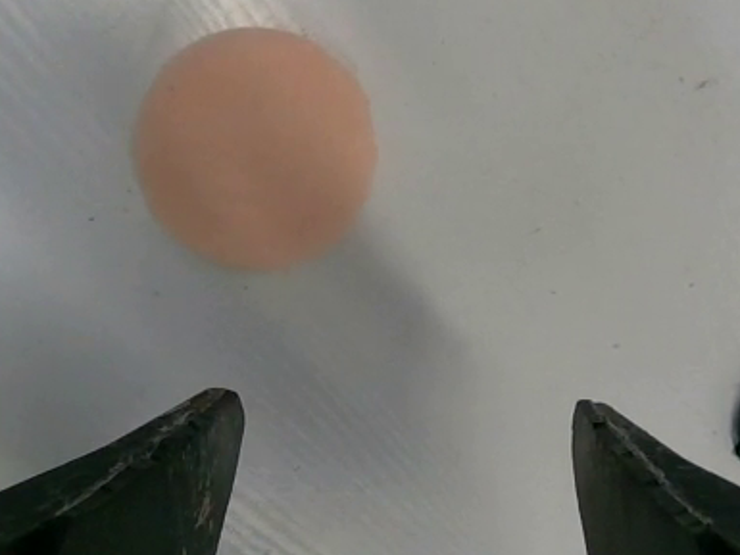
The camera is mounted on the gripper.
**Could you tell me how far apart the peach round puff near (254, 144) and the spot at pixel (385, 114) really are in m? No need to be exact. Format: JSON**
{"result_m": 0.04}

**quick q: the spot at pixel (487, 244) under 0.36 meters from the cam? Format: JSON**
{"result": true}

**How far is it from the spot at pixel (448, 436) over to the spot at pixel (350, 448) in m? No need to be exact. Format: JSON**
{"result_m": 0.03}

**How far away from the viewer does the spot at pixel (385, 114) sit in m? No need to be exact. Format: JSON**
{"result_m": 0.20}

